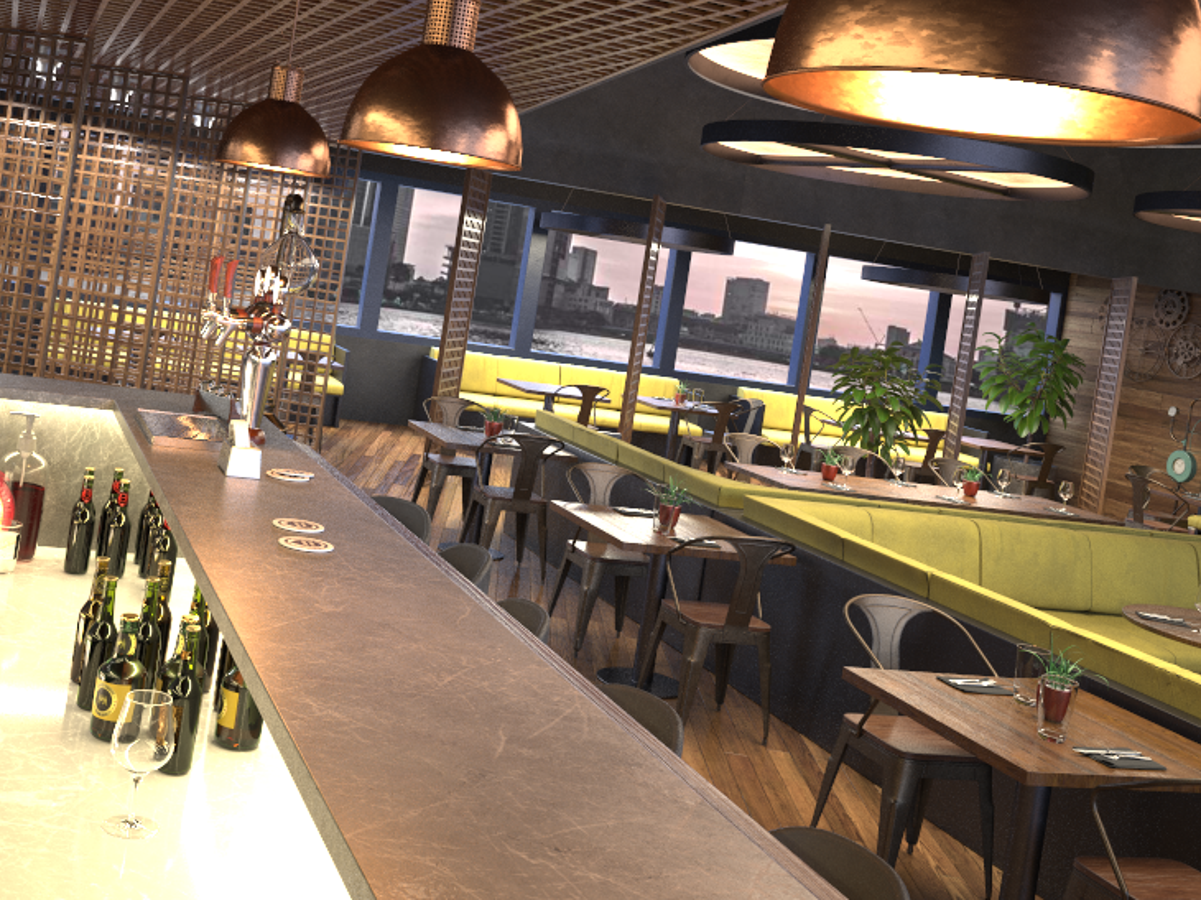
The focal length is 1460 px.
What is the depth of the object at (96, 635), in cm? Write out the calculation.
Edge pixels: (117, 584), (77, 706)
True size: about 24.5 cm
Size in pixels = sqrt((117 - 77)^2 + (706 - 584)^2) = 128 px
Distance = focal length * true size / size in pixels = 1460 * 24.5 / 128 = 279.5 cm
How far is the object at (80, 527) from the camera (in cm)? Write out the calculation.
Edge pixels: (90, 467), (74, 574)
True size: about 28.3 cm
Size in pixels = sqrt((90 - 74)^2 + (574 - 467)^2) = 108 px
Distance = focal length * true size / size in pixels = 1460 * 28.3 / 108 = 382.6 cm
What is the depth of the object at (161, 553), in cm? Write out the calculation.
Edge pixels: (161, 514), (167, 601)
True size: about 21.7 cm
Size in pixels = sqrt((167 - 161)^2 + (601 - 514)^2) = 87 px
Distance = focal length * true size / size in pixels = 1460 * 21.7 / 87 = 364.2 cm
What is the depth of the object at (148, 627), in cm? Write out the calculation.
Edge pixels: (150, 579), (149, 688)
True size: about 21.3 cm
Size in pixels = sqrt((150 - 149)^2 + (688 - 579)^2) = 109 px
Distance = focal length * true size / size in pixels = 1460 * 21.3 / 109 = 285.3 cm
